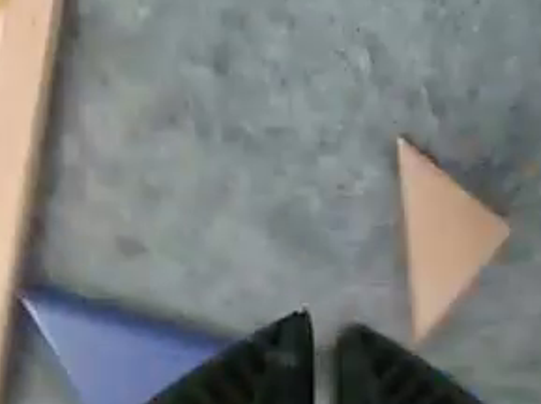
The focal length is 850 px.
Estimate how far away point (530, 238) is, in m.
0.208
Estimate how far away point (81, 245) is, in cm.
19.6
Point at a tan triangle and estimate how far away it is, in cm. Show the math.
Position in the image: (446, 234)
Opposite edges: (405, 239), (510, 230)
Apparent size = √((510 - 405)² + (239 - 230)²) = 105 px
True size ≈ 2.5 cm
Distance from the camera = focal length · true size / apparent size = 850 · 2.5 / 105 = 20.2 cm
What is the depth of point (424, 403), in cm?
11.0
